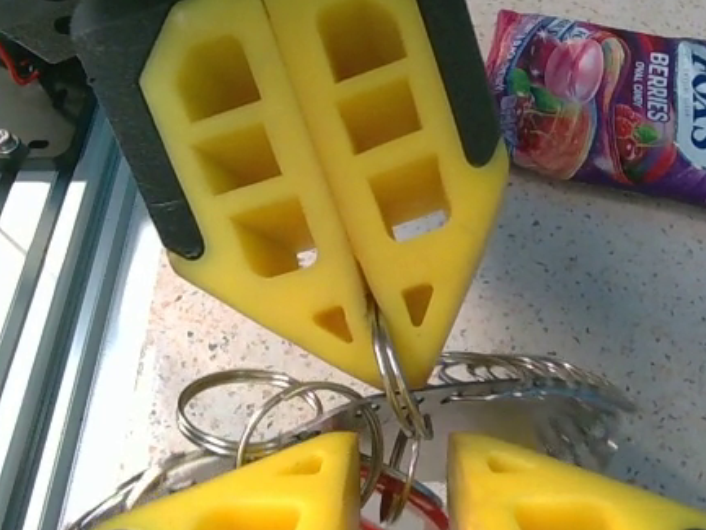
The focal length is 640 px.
which of the spot at (129, 260) and the spot at (525, 467) does the camera see from farther away
spot at (129, 260)

Report the depth value at the spot at (181, 13). (in millimetres) Leave out the unit.
88

Please identify which of the spot at (18, 119) and the spot at (353, 364) is nearest the camera.
spot at (353, 364)

Please tell me the depth of the spot at (201, 227) as seen from the camera. (in millimetres) Leave out the unit.
93

For the log: distance between the spot at (18, 119) and the spot at (129, 260)? (in millimetres) Leave out the unit.
111

If I drew a straight line from the spot at (201, 227) to the spot at (181, 13), how long would it be? (in millimetres) Leave out the unit.
30

distance camera the spot at (445, 263)
(in millimetres) Leave out the unit.
93

